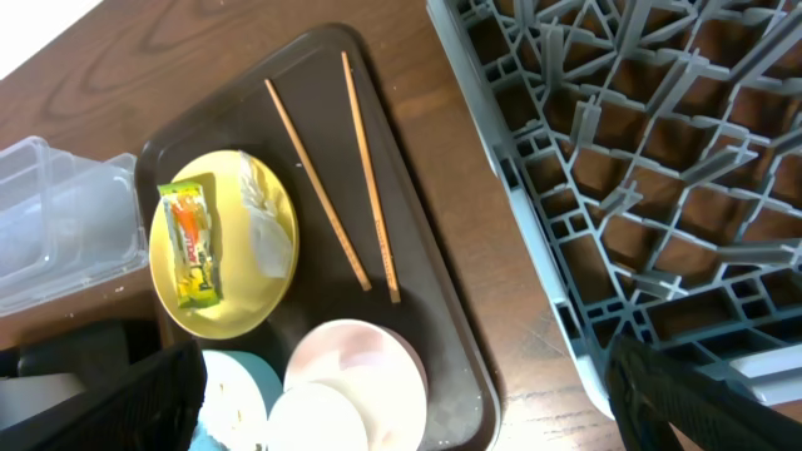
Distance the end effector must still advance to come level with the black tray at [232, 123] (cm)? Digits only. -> 36.0
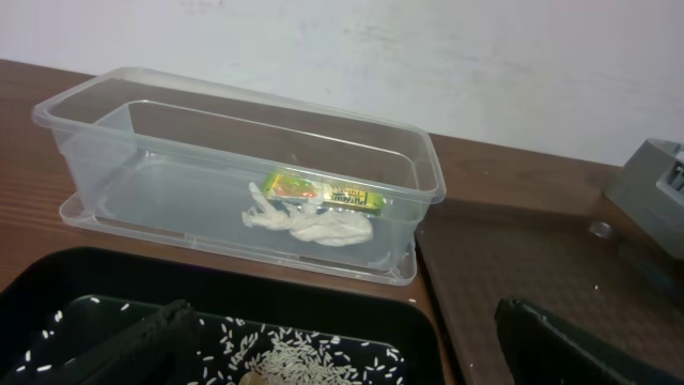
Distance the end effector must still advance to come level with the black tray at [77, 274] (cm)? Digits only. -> 11.5
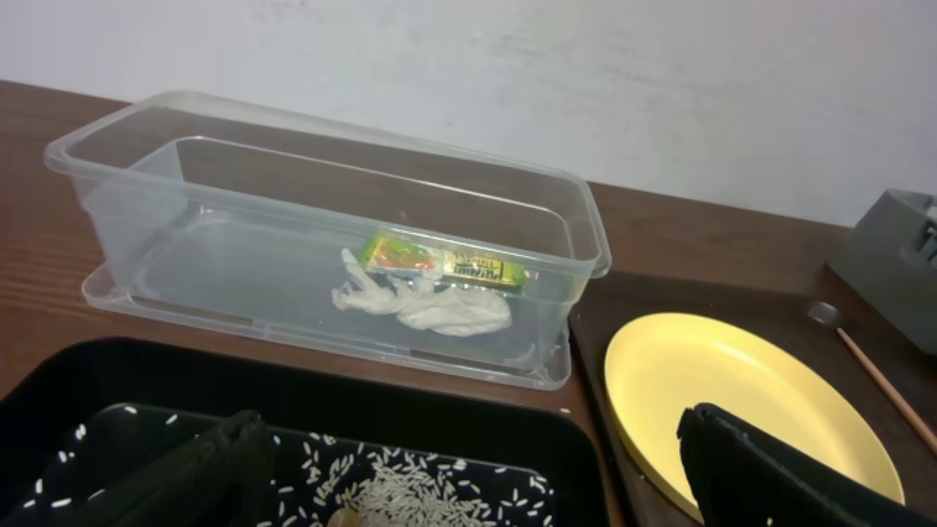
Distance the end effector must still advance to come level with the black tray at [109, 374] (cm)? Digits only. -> 11.6
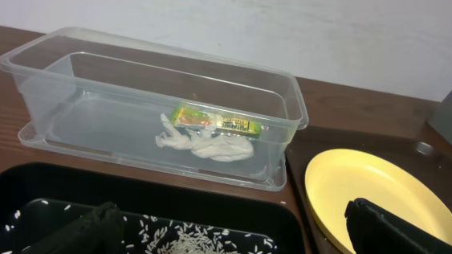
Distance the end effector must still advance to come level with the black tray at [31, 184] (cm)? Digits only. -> 11.5
